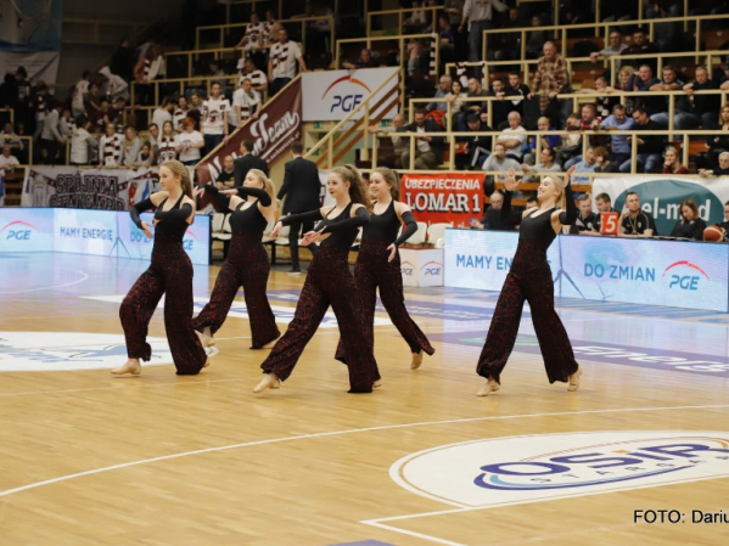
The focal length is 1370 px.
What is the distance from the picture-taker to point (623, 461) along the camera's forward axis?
9.38m

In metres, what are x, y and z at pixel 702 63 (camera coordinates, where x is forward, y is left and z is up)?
(24.69, -6.08, 3.77)

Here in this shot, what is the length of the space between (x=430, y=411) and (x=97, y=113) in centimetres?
2661

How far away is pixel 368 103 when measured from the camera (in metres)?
30.0

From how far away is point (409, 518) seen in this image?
7.71 meters

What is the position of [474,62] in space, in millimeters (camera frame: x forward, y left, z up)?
(28294, -2264, 4353)

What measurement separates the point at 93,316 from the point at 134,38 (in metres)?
23.6

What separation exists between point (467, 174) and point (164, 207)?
39.9 feet

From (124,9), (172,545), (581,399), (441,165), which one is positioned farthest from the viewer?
(124,9)

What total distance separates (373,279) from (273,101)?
61.3ft

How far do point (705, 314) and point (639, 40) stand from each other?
7.78 m

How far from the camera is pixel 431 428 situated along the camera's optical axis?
10589mm

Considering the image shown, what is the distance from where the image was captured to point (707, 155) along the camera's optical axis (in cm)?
2190

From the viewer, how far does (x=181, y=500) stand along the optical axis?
811 cm

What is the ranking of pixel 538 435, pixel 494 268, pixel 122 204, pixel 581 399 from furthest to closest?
pixel 122 204 > pixel 494 268 > pixel 581 399 > pixel 538 435

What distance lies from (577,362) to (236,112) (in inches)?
776

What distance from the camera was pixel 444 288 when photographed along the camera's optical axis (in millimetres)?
22792

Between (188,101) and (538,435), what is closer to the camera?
(538,435)

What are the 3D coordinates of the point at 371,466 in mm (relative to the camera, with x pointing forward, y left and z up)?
(9151, -49, -1296)

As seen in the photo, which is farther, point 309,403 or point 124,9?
point 124,9

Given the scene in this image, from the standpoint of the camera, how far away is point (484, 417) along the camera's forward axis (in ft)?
36.5

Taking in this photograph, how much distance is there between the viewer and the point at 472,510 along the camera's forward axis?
7899 millimetres

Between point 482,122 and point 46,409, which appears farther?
point 482,122
